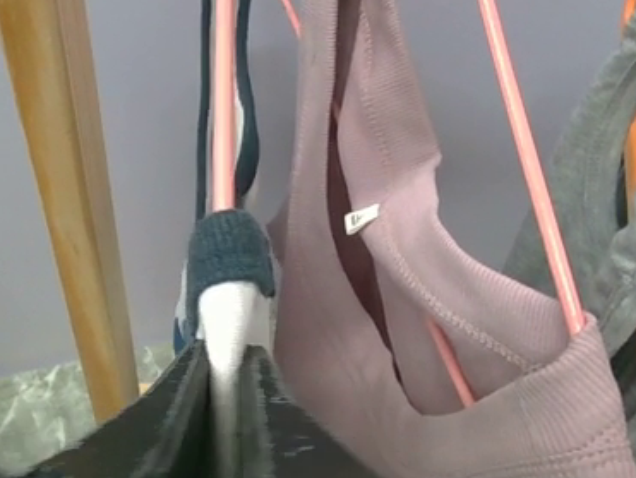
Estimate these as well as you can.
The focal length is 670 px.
In terms of depth, which comes first from the camera: the spot at pixel (287, 81) or the spot at pixel (266, 429)?
That's the spot at pixel (266, 429).
How much further away from here is the spot at pixel (283, 161) than the spot at pixel (66, 278)? I need it in inches.
Around 12.2in, I think.
So how far away from us is the spot at pixel (78, 432) in this picture? I need it in inches.
I'd say 22.2in.
What's the 3D distance the spot at pixel (455, 64) to the spot at pixel (287, 81)? I need it in inches.
Approximately 5.6in.
Give me the range from the camera to the spot at pixel (455, 64). I need it in inches.
It's roughly 21.8in from the lens.
Depth reading at the spot at pixel (511, 172)? I need it in inches.
Around 26.4in.
